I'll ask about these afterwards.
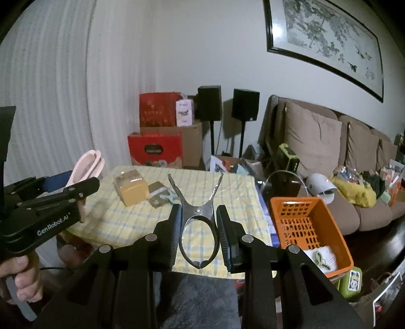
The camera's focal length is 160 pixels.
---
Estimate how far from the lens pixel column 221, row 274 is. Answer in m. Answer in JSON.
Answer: {"estimate_m": 0.254}
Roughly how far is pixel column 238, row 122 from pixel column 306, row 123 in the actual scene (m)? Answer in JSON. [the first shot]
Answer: {"estimate_m": 0.556}
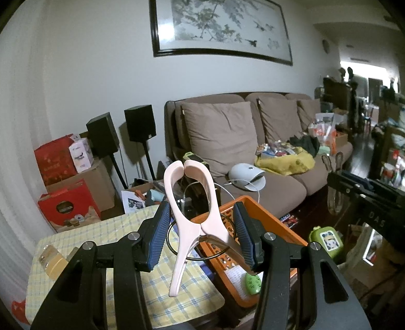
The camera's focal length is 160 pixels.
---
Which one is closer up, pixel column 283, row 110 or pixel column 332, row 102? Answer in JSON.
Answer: {"estimate": "pixel column 283, row 110"}
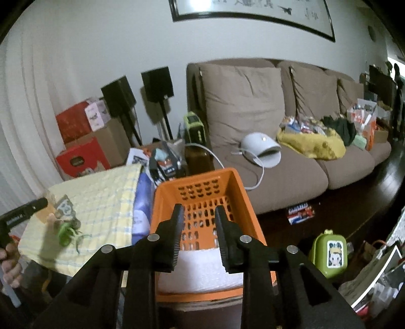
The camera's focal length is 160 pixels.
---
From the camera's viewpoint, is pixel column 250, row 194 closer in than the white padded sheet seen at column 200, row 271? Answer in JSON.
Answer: {"estimate": false}
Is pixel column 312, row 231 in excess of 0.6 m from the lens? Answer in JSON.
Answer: {"estimate": true}
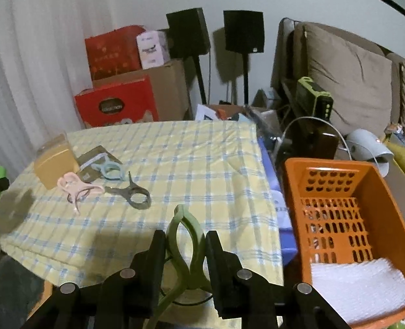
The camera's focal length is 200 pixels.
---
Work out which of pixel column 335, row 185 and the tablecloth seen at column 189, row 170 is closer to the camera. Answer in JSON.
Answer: {"estimate": "tablecloth seen at column 189, row 170"}
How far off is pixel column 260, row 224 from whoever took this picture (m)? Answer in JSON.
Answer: {"estimate_m": 0.222}
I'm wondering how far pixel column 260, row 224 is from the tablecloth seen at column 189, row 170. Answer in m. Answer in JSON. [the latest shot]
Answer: {"estimate_m": 0.147}
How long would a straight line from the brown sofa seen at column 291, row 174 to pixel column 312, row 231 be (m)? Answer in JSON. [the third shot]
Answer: {"estimate_m": 0.466}
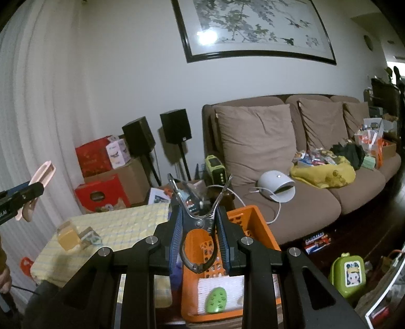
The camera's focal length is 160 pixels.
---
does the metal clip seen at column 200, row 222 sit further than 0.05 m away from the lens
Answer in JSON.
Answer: {"estimate": true}
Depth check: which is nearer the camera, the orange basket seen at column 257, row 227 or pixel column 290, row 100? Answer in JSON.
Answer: {"estimate": "orange basket seen at column 257, row 227"}
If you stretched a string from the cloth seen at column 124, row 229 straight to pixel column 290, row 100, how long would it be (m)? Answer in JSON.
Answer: {"estimate_m": 1.346}
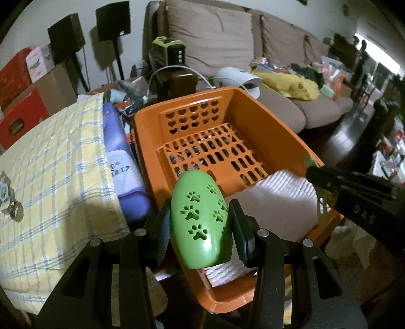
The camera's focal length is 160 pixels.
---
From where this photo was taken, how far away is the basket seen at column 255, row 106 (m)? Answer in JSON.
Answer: {"estimate_m": 0.283}
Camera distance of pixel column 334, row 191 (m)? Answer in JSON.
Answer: {"estimate_m": 0.101}
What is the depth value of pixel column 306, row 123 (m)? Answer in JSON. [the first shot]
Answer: {"estimate_m": 0.855}
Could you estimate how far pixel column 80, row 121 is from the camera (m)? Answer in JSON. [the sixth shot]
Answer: {"estimate_m": 0.199}
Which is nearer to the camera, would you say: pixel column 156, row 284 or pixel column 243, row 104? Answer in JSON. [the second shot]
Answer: {"estimate": "pixel column 156, row 284"}
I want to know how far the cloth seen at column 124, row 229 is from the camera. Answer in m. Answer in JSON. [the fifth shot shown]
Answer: {"estimate_m": 0.463}
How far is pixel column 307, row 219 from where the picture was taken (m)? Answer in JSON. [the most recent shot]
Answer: {"estimate_m": 0.168}
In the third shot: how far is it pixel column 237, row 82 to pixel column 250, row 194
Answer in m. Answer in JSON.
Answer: {"estimate_m": 0.661}
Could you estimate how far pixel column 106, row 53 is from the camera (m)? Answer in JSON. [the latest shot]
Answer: {"estimate_m": 0.668}
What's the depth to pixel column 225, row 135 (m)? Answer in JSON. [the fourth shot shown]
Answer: {"estimate_m": 0.394}
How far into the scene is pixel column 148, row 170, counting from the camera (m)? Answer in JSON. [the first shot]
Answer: {"estimate_m": 0.613}
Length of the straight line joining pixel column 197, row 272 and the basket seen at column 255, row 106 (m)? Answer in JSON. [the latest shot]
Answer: {"estimate_m": 0.292}
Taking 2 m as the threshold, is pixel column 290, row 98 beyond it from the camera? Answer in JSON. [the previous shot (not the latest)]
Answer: {"estimate": false}
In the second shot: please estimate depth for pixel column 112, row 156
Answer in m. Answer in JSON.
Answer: {"estimate_m": 0.902}
